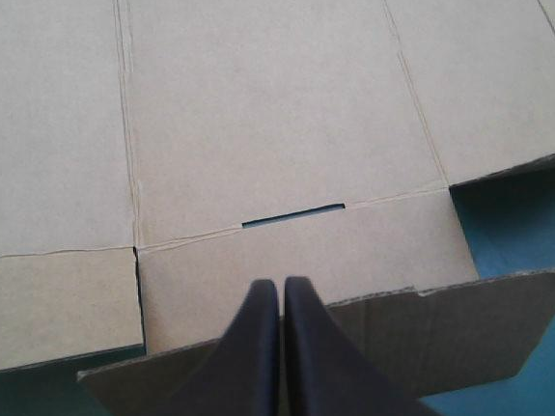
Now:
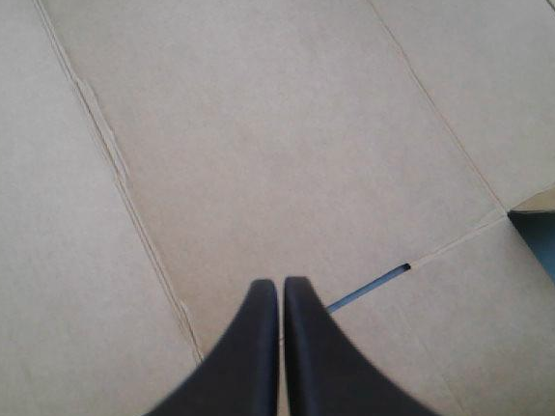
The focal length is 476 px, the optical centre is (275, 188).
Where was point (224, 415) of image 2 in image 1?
on the gripper
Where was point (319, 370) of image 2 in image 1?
on the gripper
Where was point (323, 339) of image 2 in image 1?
on the gripper
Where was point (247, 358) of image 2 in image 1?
on the gripper
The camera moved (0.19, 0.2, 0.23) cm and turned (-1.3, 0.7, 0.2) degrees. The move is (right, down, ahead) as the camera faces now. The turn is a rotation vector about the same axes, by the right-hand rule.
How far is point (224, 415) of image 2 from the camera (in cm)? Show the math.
Match in image 1: it moves with the camera, so can't triangulate
Estimated depth ≈ 6.4 cm
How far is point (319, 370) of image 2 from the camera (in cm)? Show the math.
Match in image 1: it moves with the camera, so can't triangulate
Estimated depth ≈ 7.6 cm
